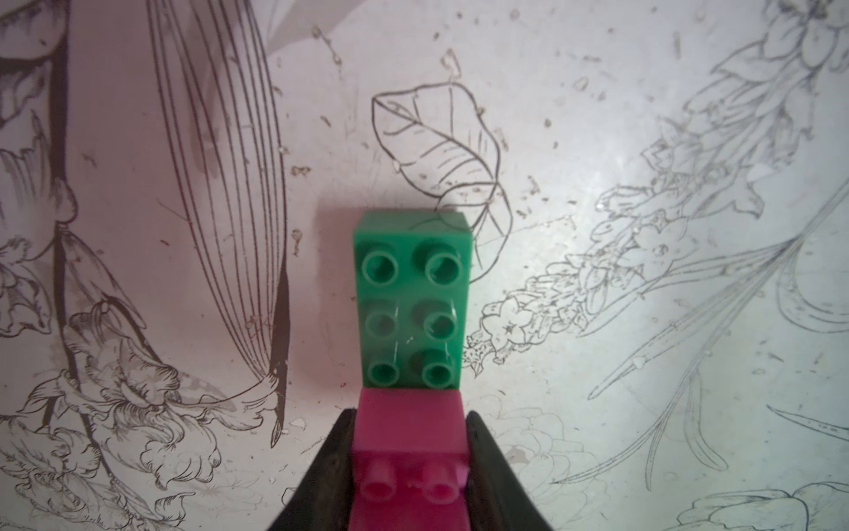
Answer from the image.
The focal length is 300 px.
What is the remaining forward travel for the fingers to reach the green lego brick at (411, 246)? A rough figure will do.
10 millimeters
As viewed from the wrist camera, by how much is the green lego brick at (411, 246) above or below the gripper's line?
A) down by 55 millimeters B) up by 55 millimeters
B) up by 55 millimeters
